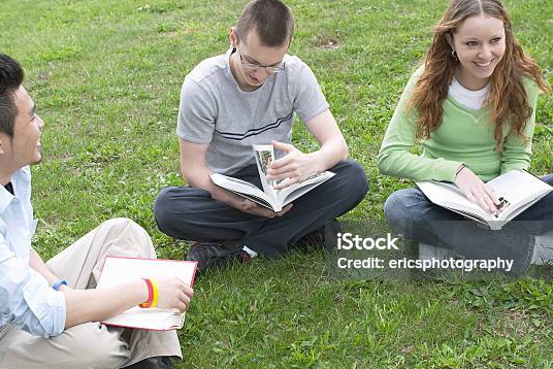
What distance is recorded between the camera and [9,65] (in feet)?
8.45

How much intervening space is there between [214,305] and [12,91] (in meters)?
1.43

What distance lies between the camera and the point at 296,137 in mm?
5387

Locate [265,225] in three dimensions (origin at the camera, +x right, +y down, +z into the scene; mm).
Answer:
(-60, 225, 3829)

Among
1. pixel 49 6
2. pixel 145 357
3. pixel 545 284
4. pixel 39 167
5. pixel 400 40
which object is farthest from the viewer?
pixel 49 6

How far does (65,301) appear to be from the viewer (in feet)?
8.42

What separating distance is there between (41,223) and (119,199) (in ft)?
1.69

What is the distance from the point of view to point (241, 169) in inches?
152

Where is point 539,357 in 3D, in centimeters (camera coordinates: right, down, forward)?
(109, 71, 288)

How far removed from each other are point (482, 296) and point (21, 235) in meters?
2.10

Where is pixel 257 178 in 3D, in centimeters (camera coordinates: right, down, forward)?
(-11, -3, 386)

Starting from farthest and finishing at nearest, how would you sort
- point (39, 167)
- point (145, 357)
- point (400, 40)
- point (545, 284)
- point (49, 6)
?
point (49, 6)
point (400, 40)
point (39, 167)
point (545, 284)
point (145, 357)

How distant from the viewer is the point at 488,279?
11.3 feet

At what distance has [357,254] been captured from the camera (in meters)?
3.74

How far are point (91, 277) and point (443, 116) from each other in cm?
196

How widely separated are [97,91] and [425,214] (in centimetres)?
443

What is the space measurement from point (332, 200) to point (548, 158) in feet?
5.34

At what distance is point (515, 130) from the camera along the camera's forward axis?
362 centimetres

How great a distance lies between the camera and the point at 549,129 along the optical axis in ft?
16.1

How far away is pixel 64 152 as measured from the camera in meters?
5.63

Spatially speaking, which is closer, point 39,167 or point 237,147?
point 237,147

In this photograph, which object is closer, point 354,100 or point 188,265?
point 188,265
